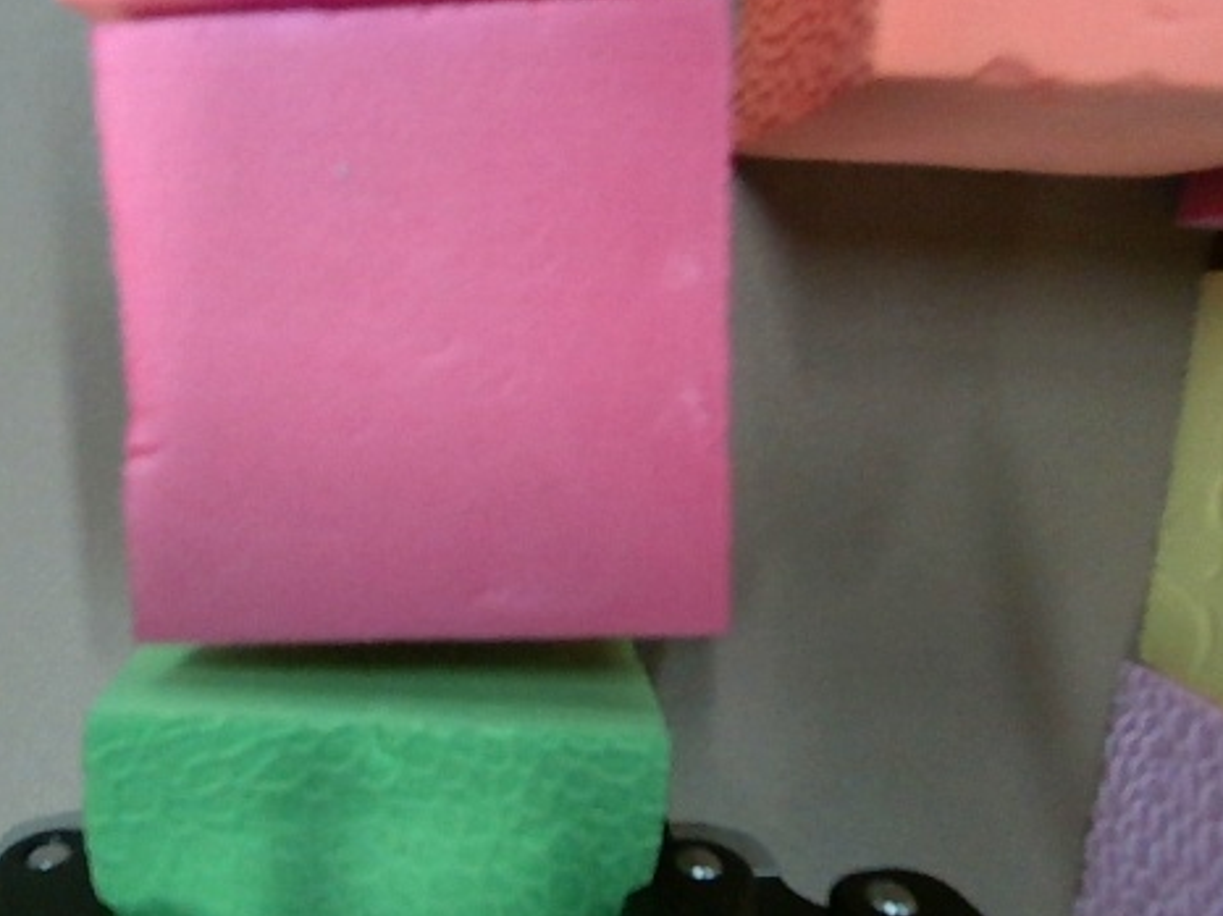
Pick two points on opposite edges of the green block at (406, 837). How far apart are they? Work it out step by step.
True size ≈ 5.6 cm
Edges: (90, 840), (660, 836)
Size in the image = sqrt((660 - 90)^2 + (840 - 836)^2) = 570 px
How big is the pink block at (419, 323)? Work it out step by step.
True size ≈ 5.8 cm
Edges: (411, 8), (427, 635)
Size in the image = sqrt((427 - 411)^2 + (635 - 8)^2) = 627 px
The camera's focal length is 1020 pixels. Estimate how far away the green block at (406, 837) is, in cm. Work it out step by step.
Distance from the camera = focal length * true size / size in the image = 1020 * 5.6 / 570 = 10.0 cm
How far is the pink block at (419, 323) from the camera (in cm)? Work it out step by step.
Distance from the camera = focal length * true size / size in the image = 1020 * 5.8 / 627 = 9.4 cm
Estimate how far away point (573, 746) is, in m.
0.097
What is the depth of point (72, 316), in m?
0.154
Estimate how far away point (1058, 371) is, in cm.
14.8
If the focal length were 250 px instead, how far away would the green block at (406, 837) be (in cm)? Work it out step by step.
Distance from the camera = focal length * true size / size in the image = 250 * 5.6 / 570 = 2.5 cm
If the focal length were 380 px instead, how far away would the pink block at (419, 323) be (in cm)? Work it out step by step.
Distance from the camera = focal length * true size / size in the image = 380 * 5.8 / 627 = 3.5 cm
